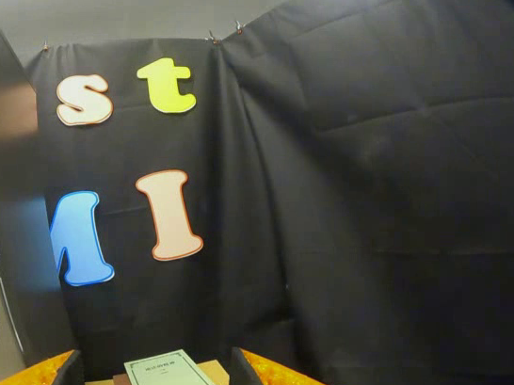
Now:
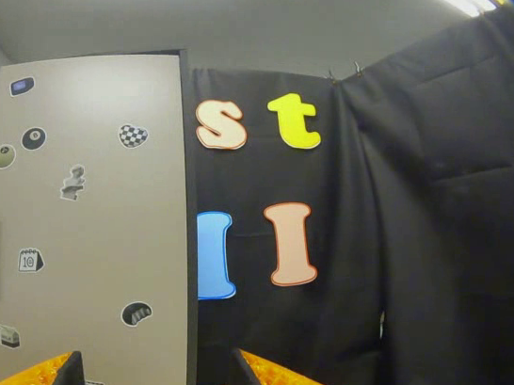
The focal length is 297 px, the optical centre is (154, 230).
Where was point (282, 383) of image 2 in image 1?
on the gripper
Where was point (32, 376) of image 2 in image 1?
on the gripper
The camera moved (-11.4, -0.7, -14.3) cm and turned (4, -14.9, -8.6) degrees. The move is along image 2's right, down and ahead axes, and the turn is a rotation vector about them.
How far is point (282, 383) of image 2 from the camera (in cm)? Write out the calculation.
In image 1: it moves with the camera, so can't triangulate
Depth by eye ≈ 9.7 cm
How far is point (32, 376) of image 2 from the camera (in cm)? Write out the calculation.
In image 1: it moves with the camera, so can't triangulate
Depth by eye ≈ 10.8 cm
